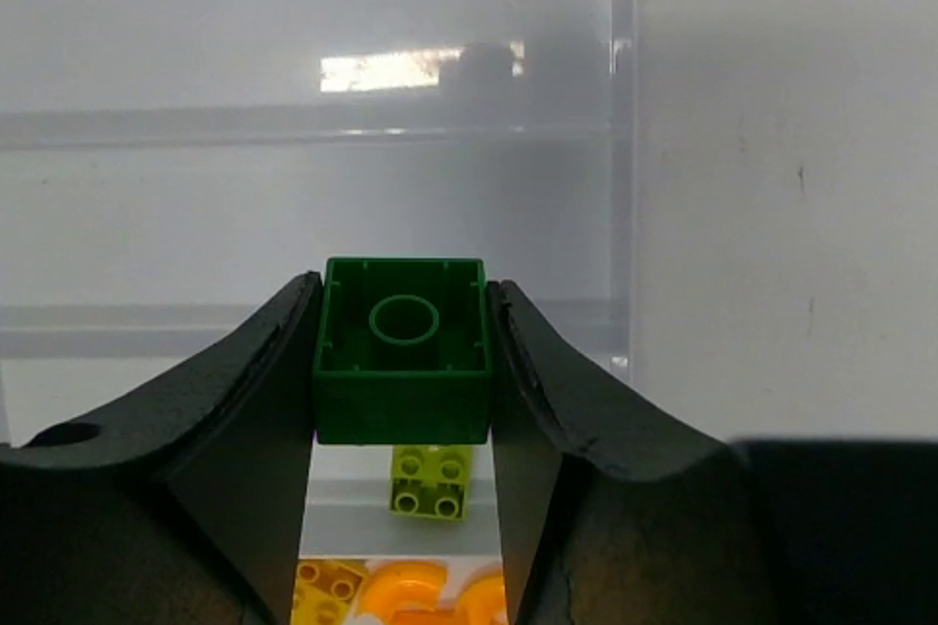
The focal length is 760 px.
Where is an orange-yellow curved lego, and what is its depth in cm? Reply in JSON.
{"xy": [402, 585], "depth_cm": 32.9}
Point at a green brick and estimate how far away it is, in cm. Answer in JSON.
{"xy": [402, 361], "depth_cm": 13.1}
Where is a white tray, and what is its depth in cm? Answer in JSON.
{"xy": [251, 6], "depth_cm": 29.5}
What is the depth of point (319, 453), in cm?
32.5
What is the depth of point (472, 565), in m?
0.33
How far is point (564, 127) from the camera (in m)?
0.30
